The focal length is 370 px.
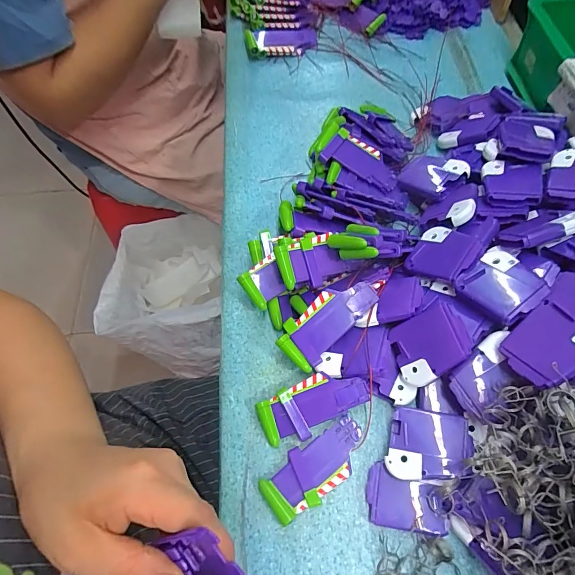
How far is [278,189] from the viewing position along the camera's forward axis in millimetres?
436

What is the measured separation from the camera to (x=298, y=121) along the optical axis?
0.49 m

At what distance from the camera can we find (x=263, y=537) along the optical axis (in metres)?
0.27

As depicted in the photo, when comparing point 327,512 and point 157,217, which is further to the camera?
point 157,217

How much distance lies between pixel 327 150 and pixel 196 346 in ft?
1.66

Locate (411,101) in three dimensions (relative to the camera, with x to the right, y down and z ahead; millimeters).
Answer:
(159, -232, 477)

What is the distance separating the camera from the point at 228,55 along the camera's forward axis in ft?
1.87

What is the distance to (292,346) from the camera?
310mm

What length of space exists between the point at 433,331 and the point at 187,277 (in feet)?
2.17

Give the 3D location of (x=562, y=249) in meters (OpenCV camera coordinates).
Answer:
(0.217, -0.030, 0.275)

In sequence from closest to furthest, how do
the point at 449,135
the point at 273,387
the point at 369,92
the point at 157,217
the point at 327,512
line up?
the point at 327,512, the point at 273,387, the point at 449,135, the point at 369,92, the point at 157,217

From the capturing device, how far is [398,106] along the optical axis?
1.566ft

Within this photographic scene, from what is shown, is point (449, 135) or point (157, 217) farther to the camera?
point (157, 217)

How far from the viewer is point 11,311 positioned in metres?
0.35

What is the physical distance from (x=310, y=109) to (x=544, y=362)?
407 millimetres

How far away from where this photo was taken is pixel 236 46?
1.887ft

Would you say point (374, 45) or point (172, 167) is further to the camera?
point (172, 167)

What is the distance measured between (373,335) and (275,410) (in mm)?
104

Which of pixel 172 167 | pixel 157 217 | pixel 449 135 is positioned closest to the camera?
pixel 449 135

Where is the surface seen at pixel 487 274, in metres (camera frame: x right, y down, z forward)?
(0.160, -0.010, 0.283)

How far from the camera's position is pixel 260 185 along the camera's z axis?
1.442 ft

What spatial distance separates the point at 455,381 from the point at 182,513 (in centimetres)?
20.3

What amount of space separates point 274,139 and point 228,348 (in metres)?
0.27
